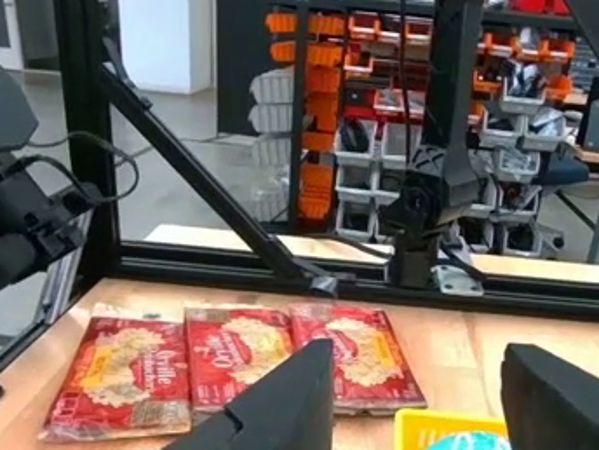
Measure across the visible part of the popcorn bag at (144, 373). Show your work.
Real size ≈ 9.2 cm
Edges: (68, 373), (187, 373)
Size in the image = 187 − 68 = 119 px
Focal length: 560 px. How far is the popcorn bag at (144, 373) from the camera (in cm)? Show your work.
Depth = focal length × real size ÷ size in the image = 560 × 9.2 ÷ 119 = 43.3 cm
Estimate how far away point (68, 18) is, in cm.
52.9
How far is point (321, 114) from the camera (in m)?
2.484
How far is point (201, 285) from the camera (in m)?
0.635
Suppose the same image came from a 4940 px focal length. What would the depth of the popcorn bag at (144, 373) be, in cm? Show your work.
Depth = focal length × real size ÷ size in the image = 4940 × 9.2 ÷ 119 = 381.9 cm
